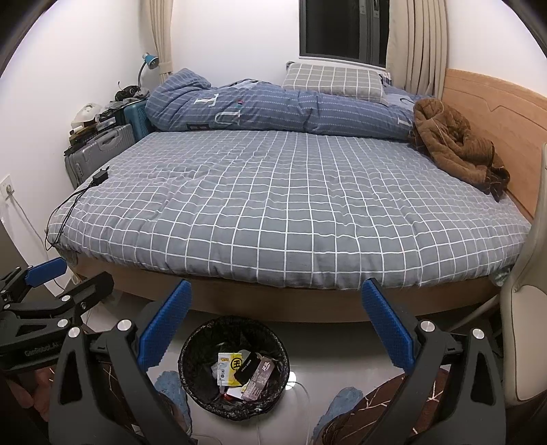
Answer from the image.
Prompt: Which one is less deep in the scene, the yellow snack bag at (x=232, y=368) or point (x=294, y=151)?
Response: The yellow snack bag at (x=232, y=368).

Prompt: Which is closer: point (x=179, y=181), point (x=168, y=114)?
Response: Point (x=179, y=181).

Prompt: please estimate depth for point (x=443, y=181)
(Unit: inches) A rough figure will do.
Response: Around 24 in.

